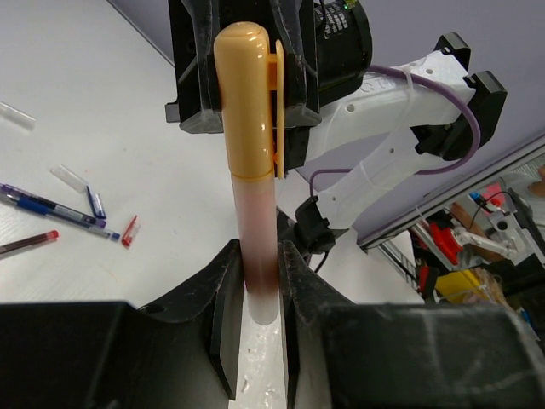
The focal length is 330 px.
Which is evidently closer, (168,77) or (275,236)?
(275,236)

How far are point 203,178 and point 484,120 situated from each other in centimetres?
44.2

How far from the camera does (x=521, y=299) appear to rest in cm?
397.0

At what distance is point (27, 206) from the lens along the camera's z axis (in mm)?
364

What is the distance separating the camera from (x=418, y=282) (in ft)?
3.576

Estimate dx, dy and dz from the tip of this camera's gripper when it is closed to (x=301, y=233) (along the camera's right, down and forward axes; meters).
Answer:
(0.054, 0.026, 0.452)

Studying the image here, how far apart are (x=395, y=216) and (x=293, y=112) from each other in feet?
2.782

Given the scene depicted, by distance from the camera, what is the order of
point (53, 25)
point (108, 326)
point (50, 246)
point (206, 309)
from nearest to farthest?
point (108, 326), point (206, 309), point (50, 246), point (53, 25)

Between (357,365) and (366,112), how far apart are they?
31.5 centimetres

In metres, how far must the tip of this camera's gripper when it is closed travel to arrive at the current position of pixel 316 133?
0.186

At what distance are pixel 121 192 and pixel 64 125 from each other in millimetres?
119

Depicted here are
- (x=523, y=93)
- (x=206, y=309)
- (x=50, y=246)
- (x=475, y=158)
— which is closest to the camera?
(x=206, y=309)

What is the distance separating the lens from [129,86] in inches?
23.56

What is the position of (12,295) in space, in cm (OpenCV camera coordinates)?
(-25.3, 8.3, 31.7)

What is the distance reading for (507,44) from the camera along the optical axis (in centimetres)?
62.8

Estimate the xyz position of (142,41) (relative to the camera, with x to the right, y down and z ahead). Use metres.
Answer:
(-0.283, -0.358, 0.704)

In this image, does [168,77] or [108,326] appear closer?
[108,326]

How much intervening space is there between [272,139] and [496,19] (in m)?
0.731

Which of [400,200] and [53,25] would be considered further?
[400,200]

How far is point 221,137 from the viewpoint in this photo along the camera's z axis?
2.391 feet

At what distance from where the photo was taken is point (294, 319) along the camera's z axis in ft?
0.109

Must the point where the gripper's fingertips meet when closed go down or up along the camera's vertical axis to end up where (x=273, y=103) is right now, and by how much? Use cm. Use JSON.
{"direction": "up", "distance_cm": 4.7}

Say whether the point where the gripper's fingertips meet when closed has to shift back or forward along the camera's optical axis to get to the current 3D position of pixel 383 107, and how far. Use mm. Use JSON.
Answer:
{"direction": "forward", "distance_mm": 170}

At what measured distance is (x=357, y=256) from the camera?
884 millimetres

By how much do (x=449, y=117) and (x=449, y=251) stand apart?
1259mm

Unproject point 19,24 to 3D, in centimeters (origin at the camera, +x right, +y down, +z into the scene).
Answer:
(-38.1, -27.5, 49.2)

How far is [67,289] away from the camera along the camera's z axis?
1.162ft
